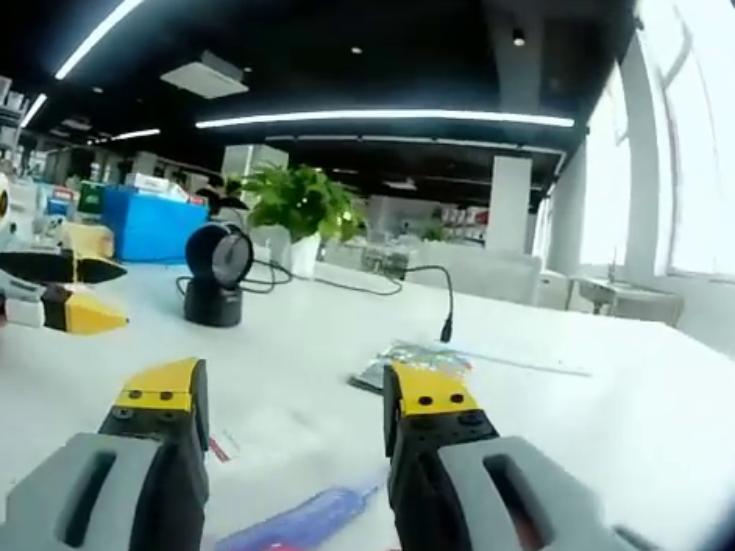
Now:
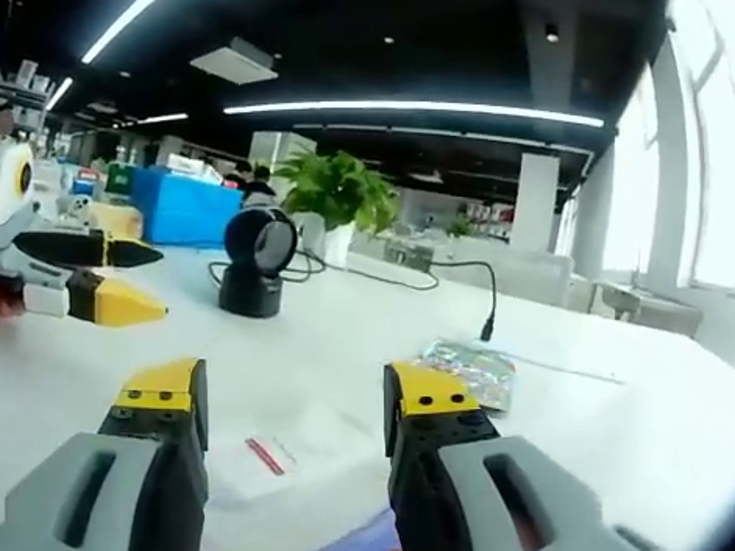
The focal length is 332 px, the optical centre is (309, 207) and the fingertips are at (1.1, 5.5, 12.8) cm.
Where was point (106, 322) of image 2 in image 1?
[77, 331]
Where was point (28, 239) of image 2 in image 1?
[8, 259]
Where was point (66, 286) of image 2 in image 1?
[41, 300]
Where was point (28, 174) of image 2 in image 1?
[6, 199]
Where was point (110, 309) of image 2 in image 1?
[79, 320]
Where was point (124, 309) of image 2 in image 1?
[92, 320]
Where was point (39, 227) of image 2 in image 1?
[17, 247]
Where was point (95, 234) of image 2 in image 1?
[66, 254]
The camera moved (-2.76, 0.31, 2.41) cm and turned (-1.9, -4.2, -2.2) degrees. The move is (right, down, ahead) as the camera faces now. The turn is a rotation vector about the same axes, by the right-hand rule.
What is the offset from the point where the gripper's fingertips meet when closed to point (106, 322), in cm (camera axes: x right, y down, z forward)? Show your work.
Match in image 1: (77, 331)
Lens distortion: too large to triangulate
Depth by eye ≈ 17.2 cm
Right of the camera ≈ -12.9 cm
Down from the camera ≈ 7.3 cm
Offset = (right, down, depth) - fingertips = (-12.9, 7.3, 17.2) - (1.1, 5.5, 12.8) = (-14.0, 1.8, 4.4) cm
Between the fingers? no
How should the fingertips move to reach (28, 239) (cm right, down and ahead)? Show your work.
Match in image 1: (8, 259)
Lens distortion: too large to triangulate
Depth by eye ≈ 18.9 cm
Right of the camera ≈ -22.0 cm
Down from the camera ≈ 2.5 cm
Offset = (right, down, depth) - fingertips = (-22.0, 2.5, 18.9) - (1.1, 5.5, 12.8) = (-23.1, -3.0, 6.1) cm
Between the fingers? no
